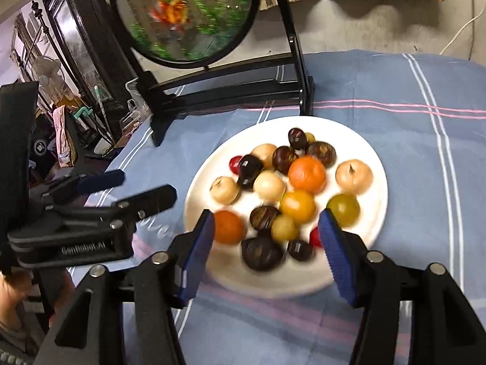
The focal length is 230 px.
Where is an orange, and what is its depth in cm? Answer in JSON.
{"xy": [306, 174], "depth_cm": 25.2}
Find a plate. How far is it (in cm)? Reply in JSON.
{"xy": [294, 278], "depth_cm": 20.7}
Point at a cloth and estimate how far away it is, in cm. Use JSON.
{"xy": [442, 124], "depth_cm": 26.4}
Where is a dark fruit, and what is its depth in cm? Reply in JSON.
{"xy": [261, 253], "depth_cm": 22.0}
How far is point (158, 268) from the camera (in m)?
0.070
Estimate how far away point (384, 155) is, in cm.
27.7
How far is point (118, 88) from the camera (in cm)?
122.8
